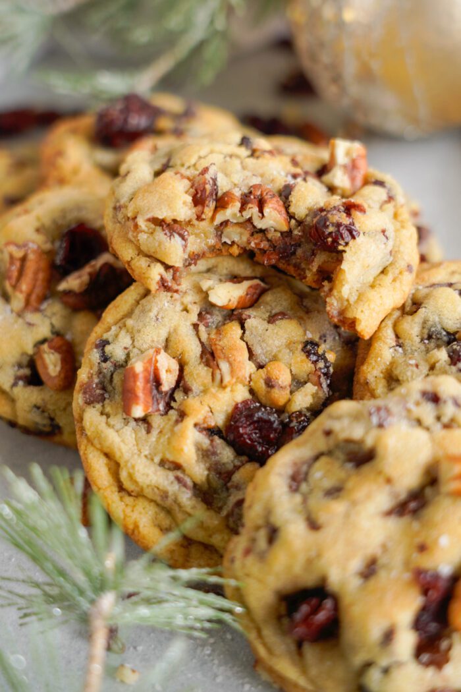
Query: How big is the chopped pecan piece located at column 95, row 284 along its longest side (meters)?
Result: 0.019 meters
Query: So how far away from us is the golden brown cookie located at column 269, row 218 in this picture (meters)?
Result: 0.262 meters
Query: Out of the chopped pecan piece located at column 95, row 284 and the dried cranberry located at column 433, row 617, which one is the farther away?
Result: the chopped pecan piece
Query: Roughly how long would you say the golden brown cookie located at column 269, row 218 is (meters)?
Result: 0.076 meters
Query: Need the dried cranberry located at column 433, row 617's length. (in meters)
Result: 0.020 meters
